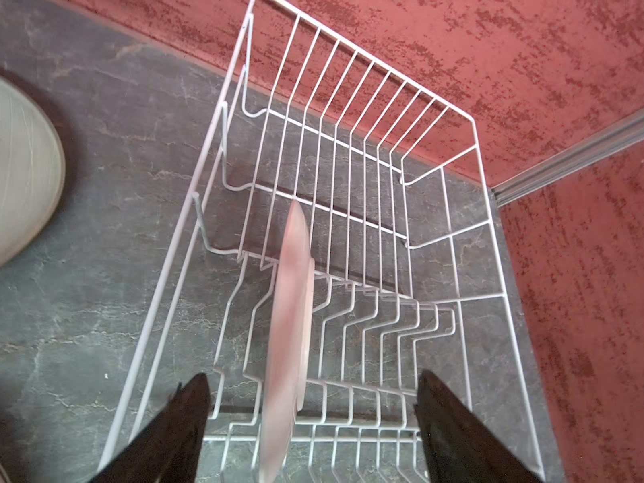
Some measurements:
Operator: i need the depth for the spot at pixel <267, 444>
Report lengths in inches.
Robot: Maybe 4.9 in.
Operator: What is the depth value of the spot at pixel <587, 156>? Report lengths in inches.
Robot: 20.2 in or so.
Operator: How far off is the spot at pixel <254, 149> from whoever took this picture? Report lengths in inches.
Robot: About 13.8 in from the camera.
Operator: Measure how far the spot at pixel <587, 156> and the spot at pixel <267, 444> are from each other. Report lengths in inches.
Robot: Roughly 26.9 in.
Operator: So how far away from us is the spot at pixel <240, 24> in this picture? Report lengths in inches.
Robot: The camera is 13.2 in from the spot at pixel <240, 24>.
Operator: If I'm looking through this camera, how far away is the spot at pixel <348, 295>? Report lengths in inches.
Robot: That's 13.5 in.
